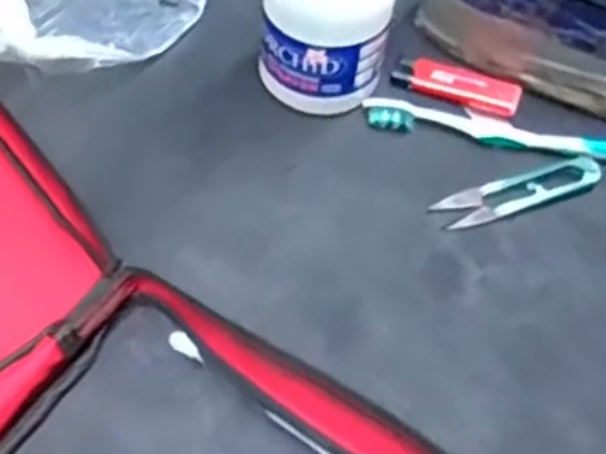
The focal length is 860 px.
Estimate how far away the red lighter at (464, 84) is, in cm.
55.2
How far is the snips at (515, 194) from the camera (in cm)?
50.6
